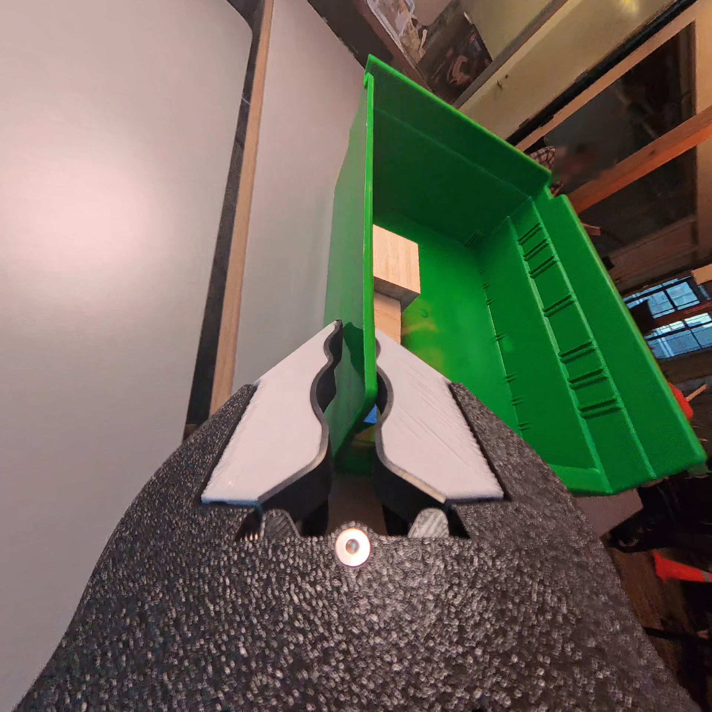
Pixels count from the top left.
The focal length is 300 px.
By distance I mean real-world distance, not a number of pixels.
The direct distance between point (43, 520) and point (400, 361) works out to eighteen centimetres.
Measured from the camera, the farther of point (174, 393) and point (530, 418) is point (530, 418).
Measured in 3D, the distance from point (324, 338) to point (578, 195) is four hundred thirty-six centimetres.
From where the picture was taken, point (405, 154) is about twenty-eight centimetres away.
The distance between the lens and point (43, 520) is fourteen centimetres.
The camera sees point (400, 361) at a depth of eleven centimetres.
